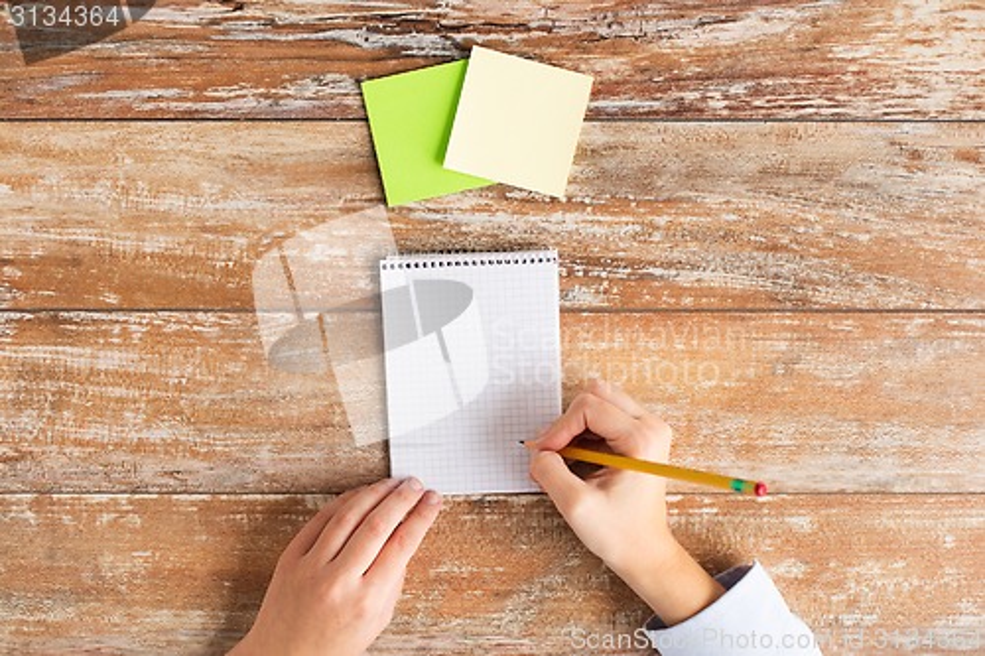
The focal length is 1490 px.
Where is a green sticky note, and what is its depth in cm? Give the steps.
Position in the image: (416, 132)
Edge pixels: (414, 71), (420, 199)
Span in pixels = √((420 − 414)² + (199 − 71)²) = 128 px
Physical span ≈ 9.4 cm
Distance from the camera = focal length × physical span / span in pixels = 1490 × 9.4 / 128 = 109.4 cm
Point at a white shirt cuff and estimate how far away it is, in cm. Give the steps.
Position in the image: (737, 621)
Edge pixels: (647, 633), (796, 617)
Span in pixels = √((796 − 647)² + (633 − 617)²) = 150 px
Physical span ≈ 10.9 cm
Distance from the camera = focal length × physical span / span in pixels = 1490 × 10.9 / 150 = 108.3 cm
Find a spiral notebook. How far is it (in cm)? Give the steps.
Position in the image: (469, 365)
Edge pixels: (461, 493), (477, 253)
Span in pixels = √((477 − 461)² + (493 − 253)²) = 241 px
Physical span ≈ 17.8 cm
Distance from the camera = focal length × physical span / span in pixels = 1490 × 17.8 / 241 = 110.0 cm
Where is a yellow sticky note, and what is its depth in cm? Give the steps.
Position in the image: (519, 121)
Edge pixels: (499, 54), (536, 190)
Span in pixels = √((536 − 499)² + (190 − 54)²) = 141 px
Physical span ≈ 10.3 cm
Distance from the camera = focal length × physical span / span in pixels = 1490 × 10.3 / 141 = 108.8 cm
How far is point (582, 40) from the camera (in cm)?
109.2
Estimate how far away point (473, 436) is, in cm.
109.9
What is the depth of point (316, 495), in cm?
111.0
